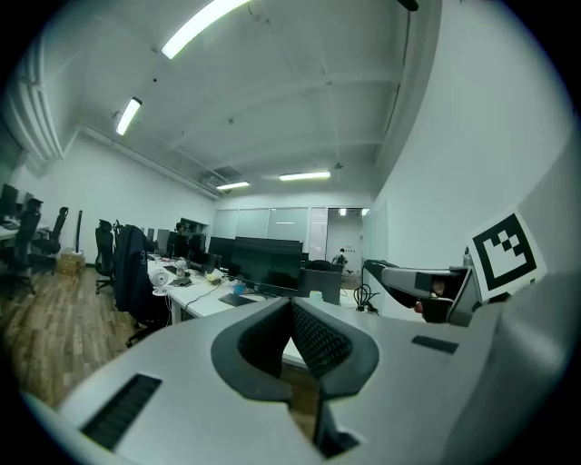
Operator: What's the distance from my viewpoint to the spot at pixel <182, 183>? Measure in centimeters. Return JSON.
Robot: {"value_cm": 432.6}
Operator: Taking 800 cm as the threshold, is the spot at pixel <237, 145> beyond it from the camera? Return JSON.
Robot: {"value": false}
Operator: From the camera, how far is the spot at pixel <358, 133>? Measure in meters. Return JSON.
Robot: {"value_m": 2.840}
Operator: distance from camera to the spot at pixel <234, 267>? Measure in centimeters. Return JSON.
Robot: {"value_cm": 123.9}
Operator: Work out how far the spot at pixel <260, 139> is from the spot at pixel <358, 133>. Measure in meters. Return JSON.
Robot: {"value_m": 2.562}
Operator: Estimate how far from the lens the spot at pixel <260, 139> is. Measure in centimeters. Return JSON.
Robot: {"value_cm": 329.5}
